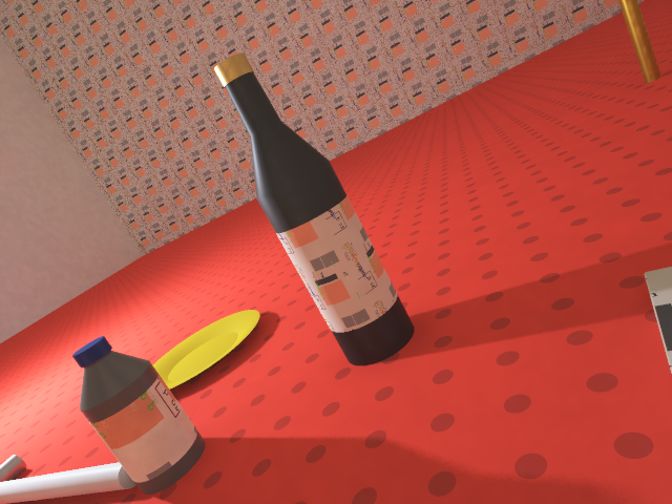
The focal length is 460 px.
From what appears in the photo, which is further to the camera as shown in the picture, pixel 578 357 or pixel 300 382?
pixel 300 382

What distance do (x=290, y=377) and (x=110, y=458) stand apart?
0.783ft

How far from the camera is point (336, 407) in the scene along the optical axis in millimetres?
399

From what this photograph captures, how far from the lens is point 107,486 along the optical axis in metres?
0.442

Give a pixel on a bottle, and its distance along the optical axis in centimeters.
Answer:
(318,227), 40.1 centimeters

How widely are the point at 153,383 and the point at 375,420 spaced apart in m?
0.207

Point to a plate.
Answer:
(205,348)

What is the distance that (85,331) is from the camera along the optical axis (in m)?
1.615

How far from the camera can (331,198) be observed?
404mm

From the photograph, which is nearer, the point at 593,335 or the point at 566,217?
the point at 593,335

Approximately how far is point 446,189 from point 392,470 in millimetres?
706

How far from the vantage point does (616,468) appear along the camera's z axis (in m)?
0.228

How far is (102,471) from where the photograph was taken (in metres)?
0.450

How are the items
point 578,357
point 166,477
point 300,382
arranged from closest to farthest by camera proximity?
1. point 578,357
2. point 166,477
3. point 300,382

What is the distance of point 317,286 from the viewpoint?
0.422 m

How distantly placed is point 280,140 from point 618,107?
752mm

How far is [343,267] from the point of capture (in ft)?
1.347

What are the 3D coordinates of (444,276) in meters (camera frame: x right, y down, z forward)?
(0.128, 0.029, 0.541)

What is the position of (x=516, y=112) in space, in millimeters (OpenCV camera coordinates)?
(540, -417, 1377)
